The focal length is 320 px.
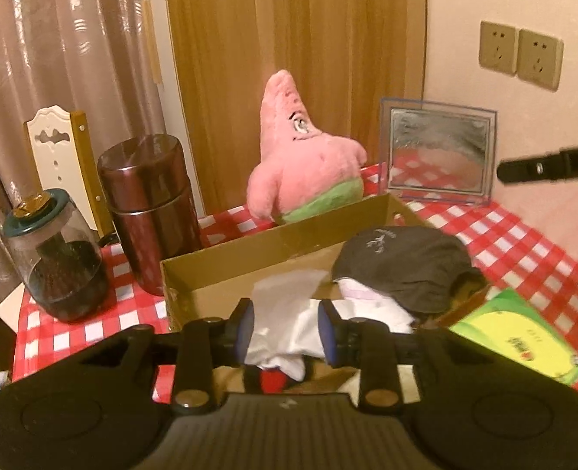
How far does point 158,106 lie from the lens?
1.137 meters

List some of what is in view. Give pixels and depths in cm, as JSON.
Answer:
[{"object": "cardboard box", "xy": [279, 243], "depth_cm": 42.9}, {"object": "Patrick plush", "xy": [300, 169], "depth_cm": 42.7}]

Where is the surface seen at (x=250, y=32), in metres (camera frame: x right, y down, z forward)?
(-0.058, -0.300, 0.411)

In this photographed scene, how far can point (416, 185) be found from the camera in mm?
533

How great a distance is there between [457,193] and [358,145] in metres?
0.201

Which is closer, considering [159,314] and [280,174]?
[159,314]

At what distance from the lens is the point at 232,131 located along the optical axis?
491 millimetres

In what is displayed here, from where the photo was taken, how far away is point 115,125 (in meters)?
1.083

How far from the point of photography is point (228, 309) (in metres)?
0.392

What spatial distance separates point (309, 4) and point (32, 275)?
1.827ft

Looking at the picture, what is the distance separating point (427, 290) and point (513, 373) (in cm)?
27.3

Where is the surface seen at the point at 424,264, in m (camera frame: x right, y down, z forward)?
(0.148, 0.032, 0.331)

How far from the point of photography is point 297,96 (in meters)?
0.466

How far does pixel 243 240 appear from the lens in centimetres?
40.3

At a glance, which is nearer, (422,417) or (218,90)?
(422,417)

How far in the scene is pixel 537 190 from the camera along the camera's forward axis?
0.447 meters

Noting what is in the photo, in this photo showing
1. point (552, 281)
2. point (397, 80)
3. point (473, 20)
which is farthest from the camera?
point (397, 80)

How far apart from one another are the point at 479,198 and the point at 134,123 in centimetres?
121.3
